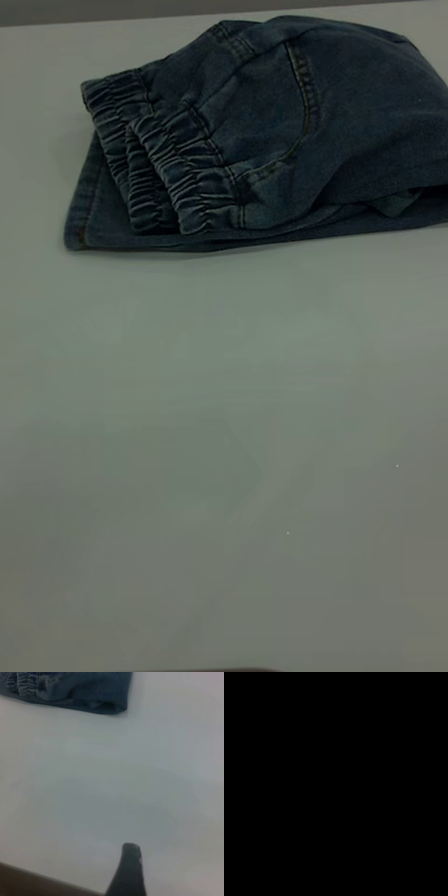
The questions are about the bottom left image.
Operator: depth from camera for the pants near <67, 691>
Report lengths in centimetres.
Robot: Roughly 49.3 centimetres.
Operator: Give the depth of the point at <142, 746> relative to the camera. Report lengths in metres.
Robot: Close to 0.465 metres.
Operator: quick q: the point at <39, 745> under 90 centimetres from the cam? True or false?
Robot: True.
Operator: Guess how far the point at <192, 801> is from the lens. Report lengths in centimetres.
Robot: 42.0 centimetres from the camera.
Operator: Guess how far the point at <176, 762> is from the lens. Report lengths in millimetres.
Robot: Roughly 451 millimetres from the viewpoint.
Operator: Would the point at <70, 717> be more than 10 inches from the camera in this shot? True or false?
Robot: True.
